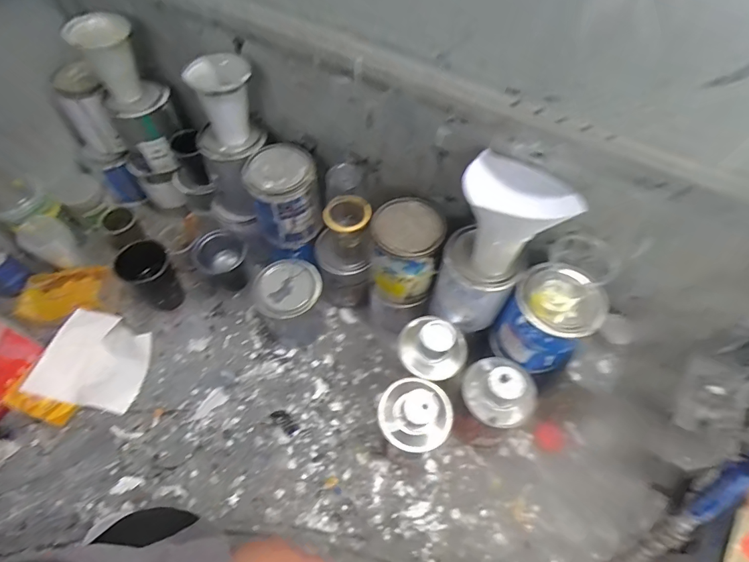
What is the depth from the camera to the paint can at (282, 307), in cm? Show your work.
Edge pixels: (289, 258), (289, 346)
Actual size across the view: about 15.4 cm
Apparent size = 346 - 258 = 88 px
Focal length: about 430 px
Depth = focal length * actual size / apparent size = 430 * 15.4 / 88 = 75.2 cm
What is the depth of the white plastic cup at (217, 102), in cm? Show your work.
Edge pixels: (225, 52), (225, 145)
Actual size across the view: about 14.2 cm
Apparent size = 145 - 52 = 93 px
Depth = focal length * actual size / apparent size = 430 * 14.2 / 93 = 65.7 cm
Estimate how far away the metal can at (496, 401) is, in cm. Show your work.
Edge pixels: (490, 356), (490, 447)
Actual size across the view: about 13.5 cm
Apparent size = 447 - 356 = 91 px
Depth = focal length * actual size / apparent size = 430 * 13.5 / 91 = 63.8 cm
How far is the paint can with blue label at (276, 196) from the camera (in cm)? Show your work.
Edge pixels: (281, 143), (281, 249)
Actual size across the view: about 17.4 cm
Apparent size = 249 - 143 = 106 px
Depth = focal length * actual size / apparent size = 430 * 17.4 / 106 = 70.6 cm
